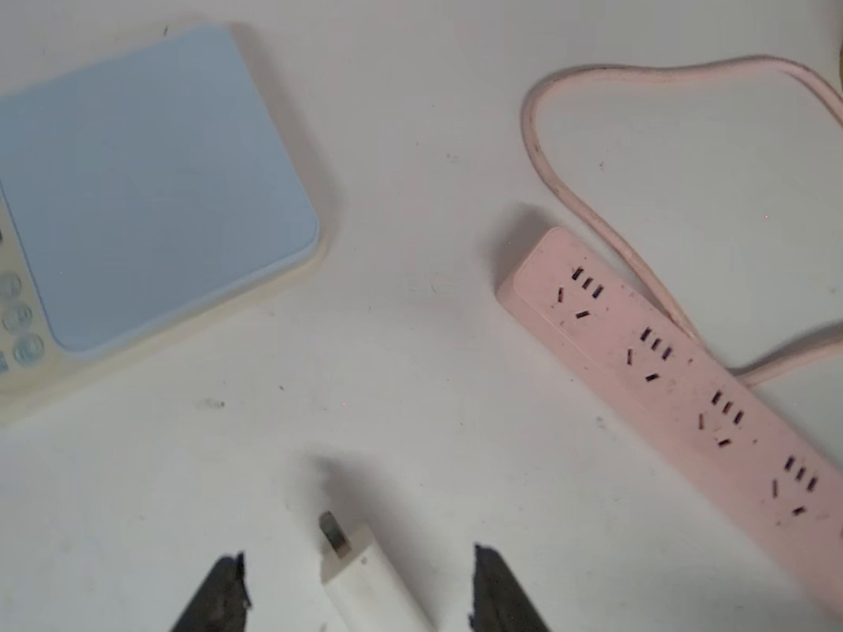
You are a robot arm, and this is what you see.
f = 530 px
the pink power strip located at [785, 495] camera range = 0.245 m
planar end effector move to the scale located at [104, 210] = left: 0.113 m, up: 0.005 m
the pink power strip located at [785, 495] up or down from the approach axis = down
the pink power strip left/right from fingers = right: 0.202 m
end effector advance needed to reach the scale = 0.170 m
